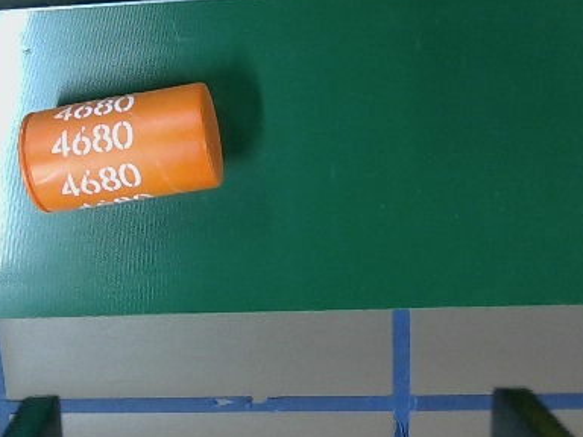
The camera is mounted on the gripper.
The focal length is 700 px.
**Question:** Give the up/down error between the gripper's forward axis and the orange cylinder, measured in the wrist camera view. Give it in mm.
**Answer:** up by 48 millimeters

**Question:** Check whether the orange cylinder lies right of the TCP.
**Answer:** no

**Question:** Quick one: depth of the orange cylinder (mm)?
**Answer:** 292 millimeters

